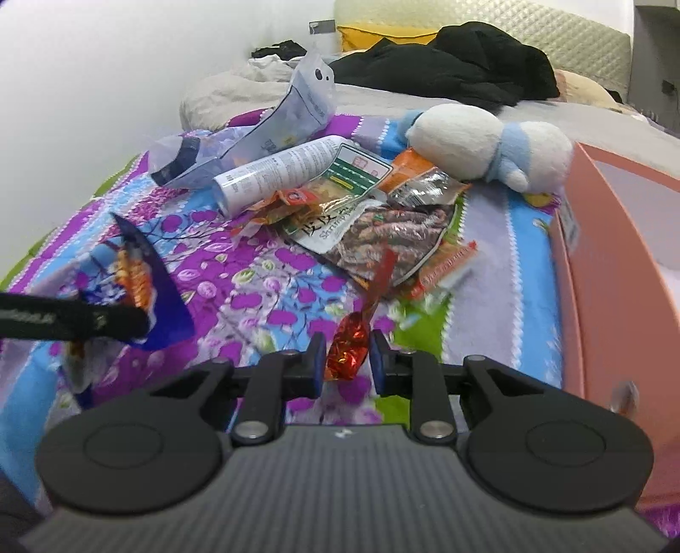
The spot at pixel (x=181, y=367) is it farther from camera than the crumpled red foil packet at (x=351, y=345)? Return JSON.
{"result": true}
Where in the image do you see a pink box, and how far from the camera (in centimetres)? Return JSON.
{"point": [616, 255], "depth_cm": 14.1}
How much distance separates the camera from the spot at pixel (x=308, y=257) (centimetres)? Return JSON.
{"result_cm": 31.0}
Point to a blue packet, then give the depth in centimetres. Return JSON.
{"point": [145, 281], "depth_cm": 17.4}
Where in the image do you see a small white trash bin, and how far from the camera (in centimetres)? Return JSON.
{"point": null, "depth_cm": null}
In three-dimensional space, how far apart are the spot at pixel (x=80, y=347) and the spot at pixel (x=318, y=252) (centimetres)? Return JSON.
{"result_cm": 22.4}
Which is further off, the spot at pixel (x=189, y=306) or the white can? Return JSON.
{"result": "white can"}
